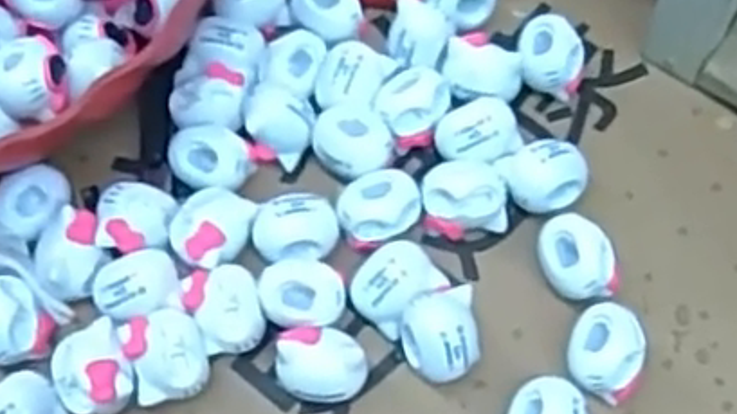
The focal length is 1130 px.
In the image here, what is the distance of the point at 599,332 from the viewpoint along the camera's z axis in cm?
31.7

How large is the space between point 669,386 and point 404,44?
13.3 cm

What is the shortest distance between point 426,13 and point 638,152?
0.08m

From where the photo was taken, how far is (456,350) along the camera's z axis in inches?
12.37

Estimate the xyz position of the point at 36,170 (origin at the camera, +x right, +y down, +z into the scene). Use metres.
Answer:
(-0.100, -0.011, 0.341)

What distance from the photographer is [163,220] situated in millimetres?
338

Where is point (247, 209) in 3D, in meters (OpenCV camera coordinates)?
(-0.036, 0.001, 0.338)

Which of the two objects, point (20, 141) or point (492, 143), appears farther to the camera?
point (492, 143)

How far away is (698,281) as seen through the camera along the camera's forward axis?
34.2cm

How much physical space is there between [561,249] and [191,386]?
4.46 inches

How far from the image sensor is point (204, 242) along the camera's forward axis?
331 millimetres

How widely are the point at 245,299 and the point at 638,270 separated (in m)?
0.12

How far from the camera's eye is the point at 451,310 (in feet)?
1.04

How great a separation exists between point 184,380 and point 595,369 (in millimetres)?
114

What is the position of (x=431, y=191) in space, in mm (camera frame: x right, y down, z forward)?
(19, -5, 340)

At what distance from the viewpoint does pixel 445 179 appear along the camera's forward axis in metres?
0.34

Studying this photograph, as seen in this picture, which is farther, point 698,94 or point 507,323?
point 698,94

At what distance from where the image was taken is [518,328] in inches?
13.17

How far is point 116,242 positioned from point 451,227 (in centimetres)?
10.0

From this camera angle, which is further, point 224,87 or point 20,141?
point 224,87

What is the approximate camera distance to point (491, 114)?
0.35m
